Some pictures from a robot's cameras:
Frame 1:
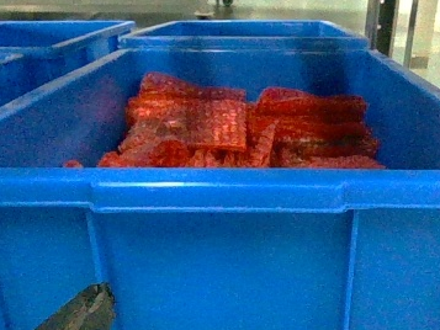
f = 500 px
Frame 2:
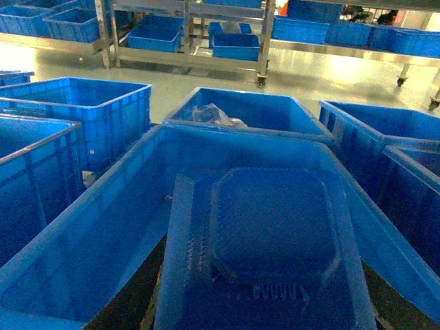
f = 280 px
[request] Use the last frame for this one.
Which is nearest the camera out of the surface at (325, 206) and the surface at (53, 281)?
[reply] The surface at (325, 206).
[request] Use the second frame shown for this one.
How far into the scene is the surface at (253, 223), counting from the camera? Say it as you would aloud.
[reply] Seven centimetres.
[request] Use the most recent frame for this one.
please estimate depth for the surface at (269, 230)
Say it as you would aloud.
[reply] Seven centimetres.
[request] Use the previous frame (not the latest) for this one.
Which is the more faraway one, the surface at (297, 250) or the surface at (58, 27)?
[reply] The surface at (58, 27).
